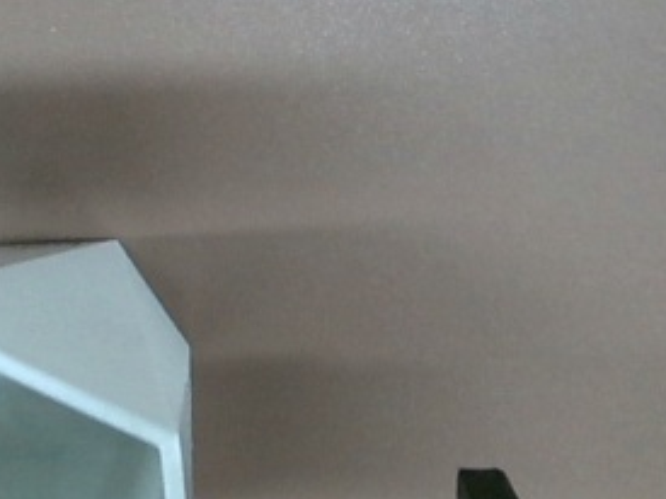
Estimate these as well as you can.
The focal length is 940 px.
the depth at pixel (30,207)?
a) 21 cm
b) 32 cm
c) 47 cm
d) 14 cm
a
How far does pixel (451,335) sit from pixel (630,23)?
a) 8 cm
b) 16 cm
a
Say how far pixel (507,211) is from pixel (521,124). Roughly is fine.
2 cm
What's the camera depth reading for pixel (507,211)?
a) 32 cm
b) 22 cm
b
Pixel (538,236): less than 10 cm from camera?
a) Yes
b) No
b
